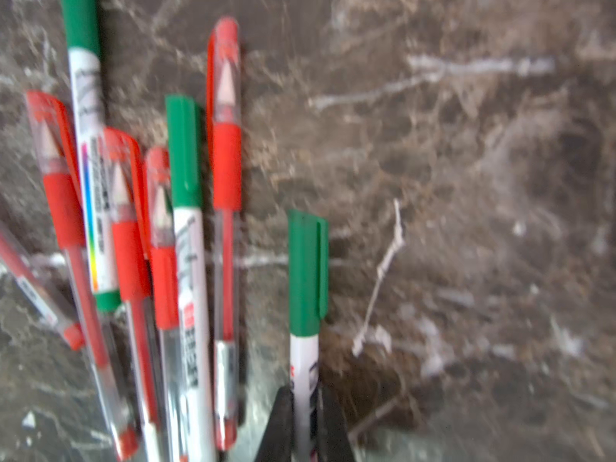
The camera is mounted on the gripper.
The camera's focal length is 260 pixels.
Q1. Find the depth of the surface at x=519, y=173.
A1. 90 mm

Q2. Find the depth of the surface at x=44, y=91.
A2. 117 mm

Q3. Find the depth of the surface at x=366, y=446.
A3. 97 mm

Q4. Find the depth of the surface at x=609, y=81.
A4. 87 mm

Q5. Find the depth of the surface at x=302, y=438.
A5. 82 mm

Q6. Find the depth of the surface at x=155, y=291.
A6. 101 mm

